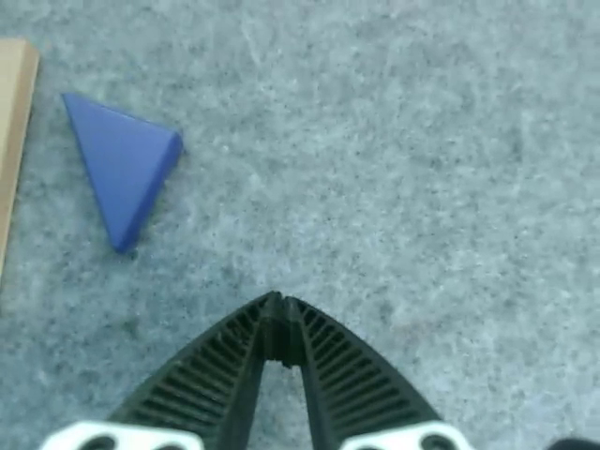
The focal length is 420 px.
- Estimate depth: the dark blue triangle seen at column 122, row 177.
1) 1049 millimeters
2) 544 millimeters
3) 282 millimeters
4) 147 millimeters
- 4
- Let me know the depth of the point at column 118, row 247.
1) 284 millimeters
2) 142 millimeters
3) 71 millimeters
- 2
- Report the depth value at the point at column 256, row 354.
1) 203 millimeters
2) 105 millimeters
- 2
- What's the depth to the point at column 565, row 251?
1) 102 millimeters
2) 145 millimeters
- 2
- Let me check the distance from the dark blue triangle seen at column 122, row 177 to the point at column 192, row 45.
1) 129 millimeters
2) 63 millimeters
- 2
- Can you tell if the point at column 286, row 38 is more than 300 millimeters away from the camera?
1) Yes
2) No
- 2
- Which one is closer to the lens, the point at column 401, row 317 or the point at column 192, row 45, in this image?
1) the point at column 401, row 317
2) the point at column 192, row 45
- 1
